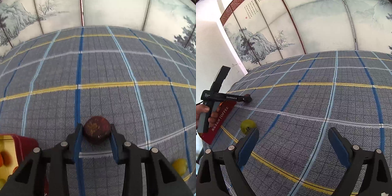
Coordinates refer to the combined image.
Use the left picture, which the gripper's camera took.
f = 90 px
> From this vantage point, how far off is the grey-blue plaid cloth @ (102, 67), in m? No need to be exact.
0.18 meters
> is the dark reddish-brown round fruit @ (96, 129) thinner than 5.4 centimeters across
Yes
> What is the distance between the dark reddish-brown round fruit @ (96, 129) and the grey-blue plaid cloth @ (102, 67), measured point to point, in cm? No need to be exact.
13 centimeters
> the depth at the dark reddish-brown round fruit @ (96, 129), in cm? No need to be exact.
11 centimeters
